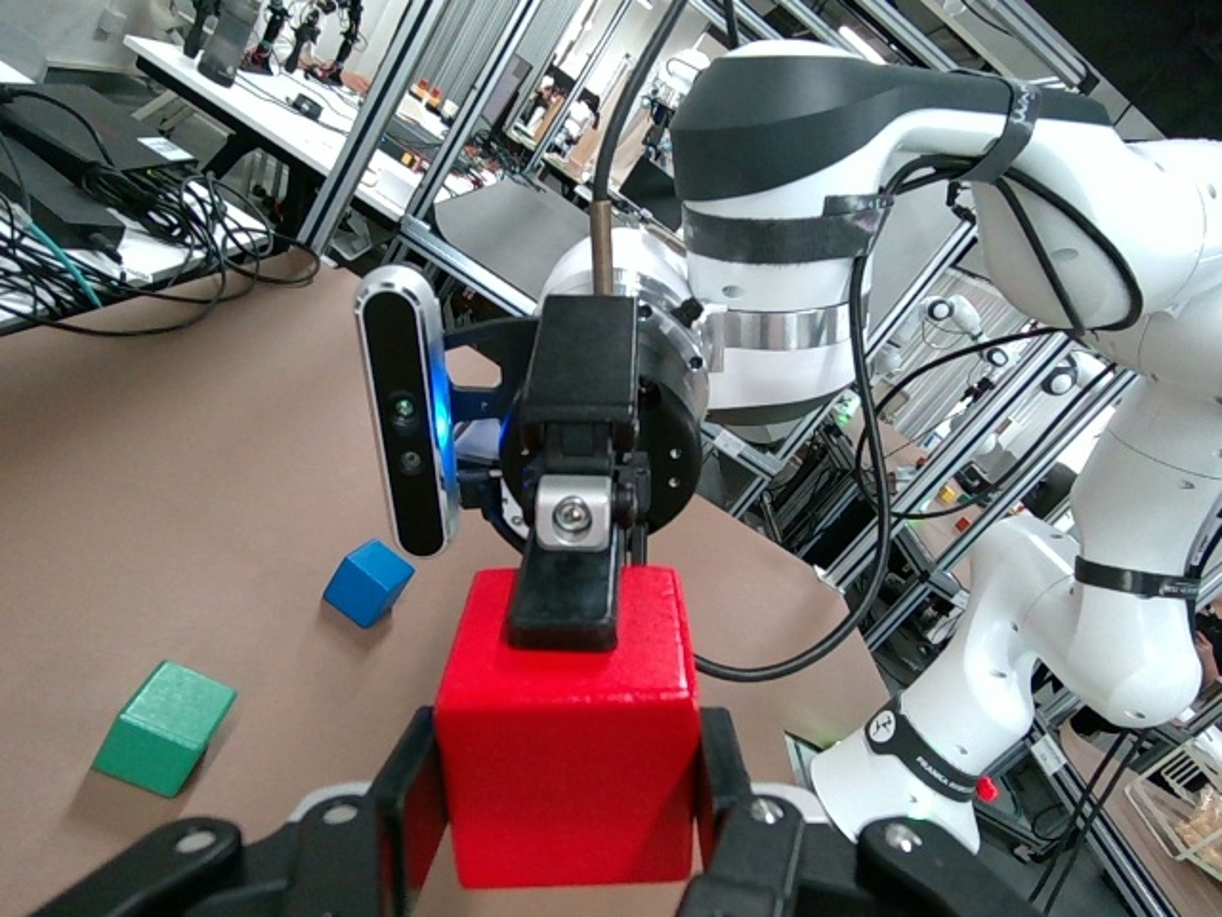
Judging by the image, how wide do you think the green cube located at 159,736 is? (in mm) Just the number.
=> 51
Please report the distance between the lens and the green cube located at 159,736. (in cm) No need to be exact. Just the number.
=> 43
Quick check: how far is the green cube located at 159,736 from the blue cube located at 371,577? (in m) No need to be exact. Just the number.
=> 0.24
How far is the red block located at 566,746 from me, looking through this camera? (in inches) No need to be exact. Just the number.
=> 5
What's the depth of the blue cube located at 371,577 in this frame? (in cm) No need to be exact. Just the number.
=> 65
